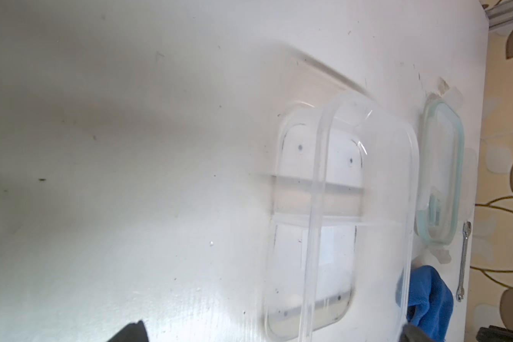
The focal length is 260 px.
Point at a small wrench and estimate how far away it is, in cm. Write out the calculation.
Location: (463, 263)
Opposite edges: (459, 301), (467, 221)
Apparent size = sqrt((467 - 459)^2 + (301 - 221)^2) = 80 px
Actual size: about 15.2 cm
Distance from the camera = focal length * actual size / apparent size = 260 * 15.2 / 80 = 49.4 cm
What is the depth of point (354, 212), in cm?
27.6
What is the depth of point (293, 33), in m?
0.209
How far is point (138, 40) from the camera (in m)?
0.140
